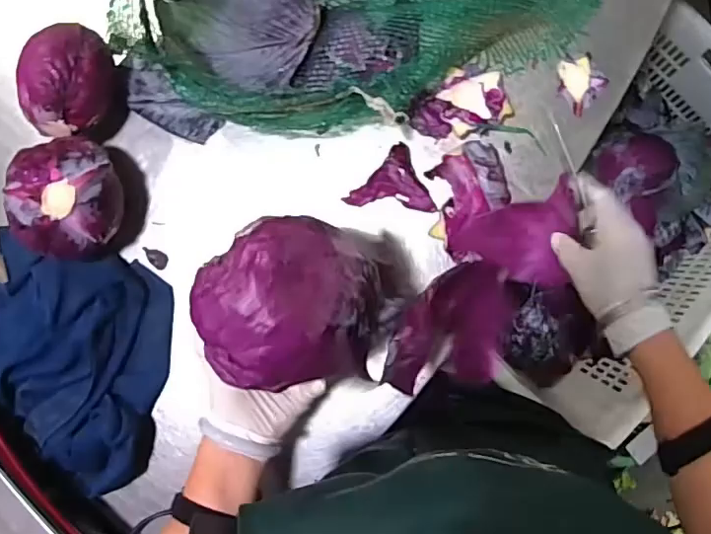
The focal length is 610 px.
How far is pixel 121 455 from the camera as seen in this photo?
1.753 ft

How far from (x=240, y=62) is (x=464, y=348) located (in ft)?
1.15

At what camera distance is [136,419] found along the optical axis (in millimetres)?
542

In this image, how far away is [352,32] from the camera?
54.1 cm

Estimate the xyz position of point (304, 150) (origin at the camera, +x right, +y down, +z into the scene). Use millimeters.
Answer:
(-49, -111, 571)

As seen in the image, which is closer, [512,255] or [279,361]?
[279,361]

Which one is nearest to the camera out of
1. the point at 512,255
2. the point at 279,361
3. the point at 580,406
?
the point at 279,361

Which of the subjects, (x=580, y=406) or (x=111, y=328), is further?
(x=580, y=406)

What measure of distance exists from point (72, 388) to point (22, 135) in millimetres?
284

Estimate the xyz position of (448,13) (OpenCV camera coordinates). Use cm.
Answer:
(9.0, -23.2, 52.5)

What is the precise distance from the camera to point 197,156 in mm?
579

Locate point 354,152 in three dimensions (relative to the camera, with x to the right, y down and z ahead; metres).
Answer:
(-0.001, -0.108, 0.566)

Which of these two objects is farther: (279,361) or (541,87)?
(541,87)

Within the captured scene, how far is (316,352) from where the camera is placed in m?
0.39

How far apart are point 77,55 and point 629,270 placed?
51.5 cm

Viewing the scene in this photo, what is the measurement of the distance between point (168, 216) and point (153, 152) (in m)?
0.07

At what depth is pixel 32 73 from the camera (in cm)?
48.1

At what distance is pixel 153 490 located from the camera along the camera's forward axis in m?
0.56

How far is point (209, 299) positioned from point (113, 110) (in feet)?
0.95

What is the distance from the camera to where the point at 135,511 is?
56.9cm

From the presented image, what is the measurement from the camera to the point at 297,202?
0.57 meters

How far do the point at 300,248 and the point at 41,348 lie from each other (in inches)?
13.11

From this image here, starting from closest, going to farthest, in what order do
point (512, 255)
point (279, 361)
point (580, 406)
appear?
point (279, 361)
point (512, 255)
point (580, 406)
